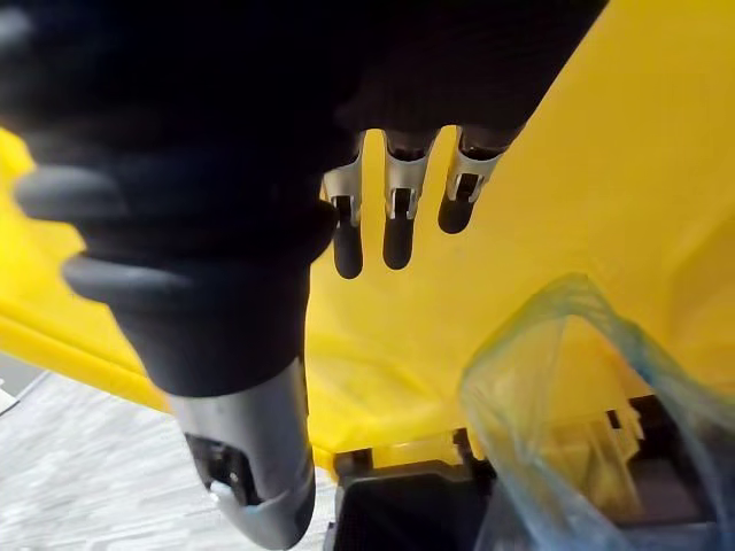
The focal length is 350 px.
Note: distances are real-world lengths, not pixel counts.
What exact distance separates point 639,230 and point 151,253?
0.641ft

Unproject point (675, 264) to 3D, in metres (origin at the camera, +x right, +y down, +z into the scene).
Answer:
(0.153, -0.012, 0.164)

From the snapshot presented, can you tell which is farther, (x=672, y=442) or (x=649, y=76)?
(x=672, y=442)

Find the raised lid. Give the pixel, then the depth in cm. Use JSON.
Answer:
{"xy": [597, 173], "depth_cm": 14.7}

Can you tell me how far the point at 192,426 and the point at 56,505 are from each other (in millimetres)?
1755

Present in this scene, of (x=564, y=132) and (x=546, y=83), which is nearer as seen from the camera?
(x=546, y=83)

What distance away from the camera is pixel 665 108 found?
0.419ft

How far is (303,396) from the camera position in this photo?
7.7 centimetres

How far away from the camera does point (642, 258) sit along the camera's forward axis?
0.17 meters

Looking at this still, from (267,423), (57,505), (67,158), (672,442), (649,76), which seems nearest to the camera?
(67,158)

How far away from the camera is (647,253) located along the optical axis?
16.5cm

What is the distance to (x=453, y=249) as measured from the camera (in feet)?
0.59

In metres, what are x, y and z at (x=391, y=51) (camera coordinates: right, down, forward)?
(0.005, -0.035, 0.052)

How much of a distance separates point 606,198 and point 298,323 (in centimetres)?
15.7

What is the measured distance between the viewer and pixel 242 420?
64 mm

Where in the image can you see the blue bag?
[539,346]

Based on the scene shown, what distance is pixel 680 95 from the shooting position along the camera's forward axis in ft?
0.41

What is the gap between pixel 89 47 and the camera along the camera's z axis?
0.04 m

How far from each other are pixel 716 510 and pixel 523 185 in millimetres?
200
